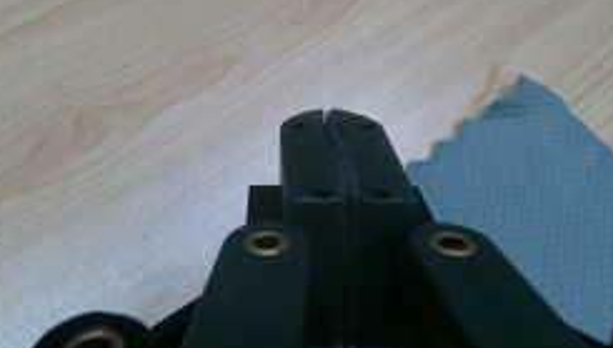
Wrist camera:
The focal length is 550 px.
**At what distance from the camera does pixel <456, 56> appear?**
Pixel <456, 56> is at a depth of 0.216m.

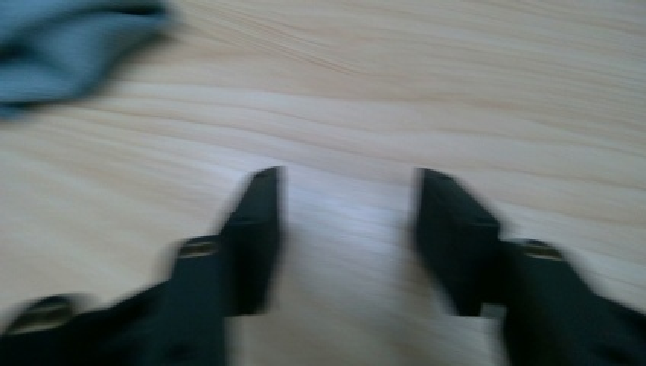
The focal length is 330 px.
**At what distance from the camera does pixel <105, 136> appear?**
Pixel <105, 136> is at a depth of 0.133m.

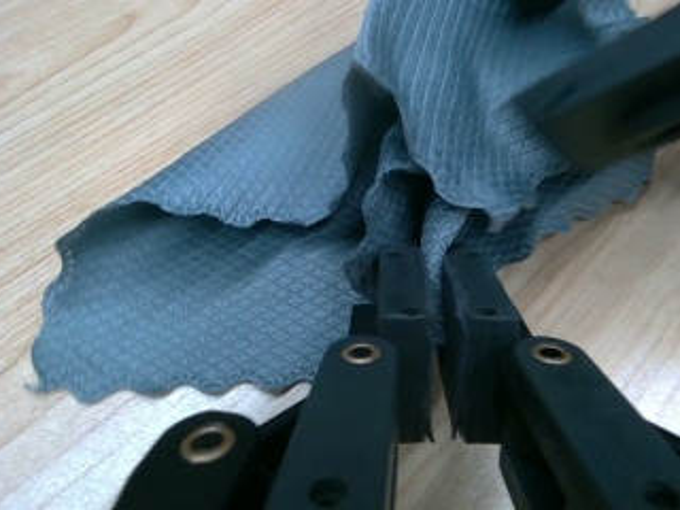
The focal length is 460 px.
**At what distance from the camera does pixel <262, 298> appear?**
Pixel <262, 298> is at a depth of 0.100m.

